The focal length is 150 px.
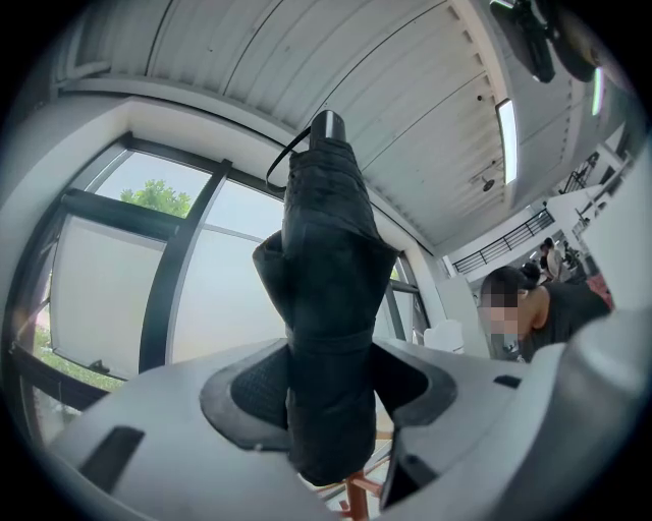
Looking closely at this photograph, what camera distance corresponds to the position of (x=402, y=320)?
1.61 meters

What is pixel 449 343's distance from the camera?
72.8cm

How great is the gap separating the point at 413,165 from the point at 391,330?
1.77m

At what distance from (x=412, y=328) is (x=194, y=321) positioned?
2.11 meters

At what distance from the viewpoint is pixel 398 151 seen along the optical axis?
50.86 inches

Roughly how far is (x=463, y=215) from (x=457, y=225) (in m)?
0.30

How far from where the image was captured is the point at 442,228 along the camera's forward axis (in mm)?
2490

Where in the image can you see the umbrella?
[326,296]

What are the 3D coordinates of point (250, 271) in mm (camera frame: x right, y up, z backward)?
(-444, -66, -820)

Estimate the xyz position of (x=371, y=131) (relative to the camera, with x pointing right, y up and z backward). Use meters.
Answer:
(0.396, 1.168, -1.129)

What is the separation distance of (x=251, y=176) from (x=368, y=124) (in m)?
1.11

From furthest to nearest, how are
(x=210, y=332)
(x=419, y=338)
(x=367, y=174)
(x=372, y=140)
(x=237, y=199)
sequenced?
(x=419, y=338)
(x=367, y=174)
(x=372, y=140)
(x=237, y=199)
(x=210, y=332)

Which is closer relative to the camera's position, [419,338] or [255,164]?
[255,164]

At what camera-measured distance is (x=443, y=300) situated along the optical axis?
176.8cm

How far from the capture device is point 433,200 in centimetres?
190.5

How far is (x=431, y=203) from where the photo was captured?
194.4 cm

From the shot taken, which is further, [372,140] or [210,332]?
[372,140]

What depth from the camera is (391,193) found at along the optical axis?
1.79 meters
